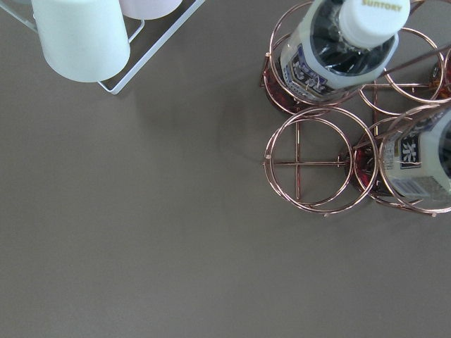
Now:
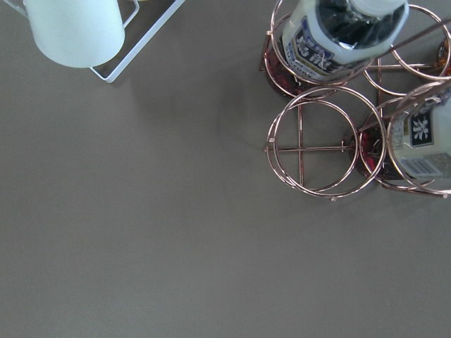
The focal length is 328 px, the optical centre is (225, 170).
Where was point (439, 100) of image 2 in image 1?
[427, 125]
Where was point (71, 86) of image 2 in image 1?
[77, 97]
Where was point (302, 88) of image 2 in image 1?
[300, 106]
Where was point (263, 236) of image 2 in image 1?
[260, 247]
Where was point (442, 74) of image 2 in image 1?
[434, 96]
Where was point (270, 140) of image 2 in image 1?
[267, 157]
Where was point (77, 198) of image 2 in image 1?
[79, 206]
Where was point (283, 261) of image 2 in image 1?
[278, 272]
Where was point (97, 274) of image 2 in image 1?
[97, 280]
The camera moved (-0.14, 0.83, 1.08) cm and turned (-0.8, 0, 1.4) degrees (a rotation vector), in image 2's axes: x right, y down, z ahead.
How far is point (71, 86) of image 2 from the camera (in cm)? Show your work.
Same point in image 1: (77, 97)
Lens distortion: small
Corrected for the turn = (77, 97) rotated by (0.8, 0, -1.4) degrees = (75, 96)
Shift in y = 96 - 86 = 10 px
Pixels from centre = 96 - 170 = -74 px
Depth = (focal length * move down - pixels from centre * move ahead) / shift = (328 * 0.83 - (-74) * 1.08) / 10 = (272.24 - (-79.92)) / 10 = 352.16 / 10 = 35.2 cm
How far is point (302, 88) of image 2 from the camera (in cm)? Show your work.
Same point in image 1: (300, 106)
Lens distortion: small
Corrected for the turn = (300, 106) rotated by (0.8, 0, -1.4) degrees = (299, 99)
Shift in y = 99 - 88 = 11 px
Pixels from centre = 99 - 170 = -71 px
Depth = (focal length * move down - pixels from centre * move ahead) / shift = (328 * 0.83 - (-71) * 1.08) / 11 = (272.24 - (-76.68)) / 11 = 348.92 / 11 = 31.7 cm
